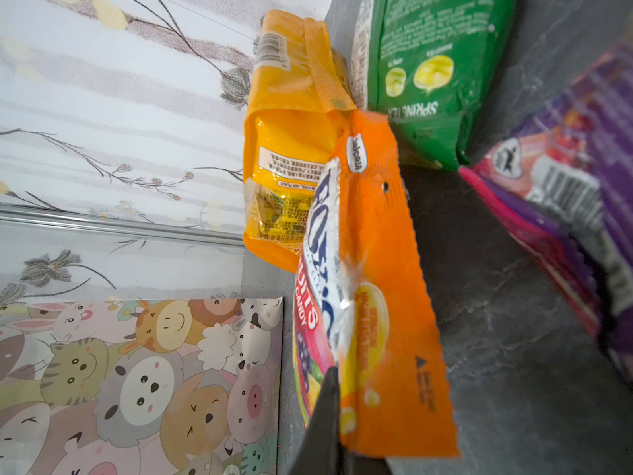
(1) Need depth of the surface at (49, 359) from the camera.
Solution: 0.250 metres
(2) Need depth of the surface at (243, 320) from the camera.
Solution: 0.329 metres
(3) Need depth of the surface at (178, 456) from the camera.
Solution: 0.256 metres
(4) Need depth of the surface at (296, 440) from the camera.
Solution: 0.066 metres
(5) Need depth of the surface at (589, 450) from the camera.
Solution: 0.065 metres
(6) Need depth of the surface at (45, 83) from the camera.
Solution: 0.485 metres
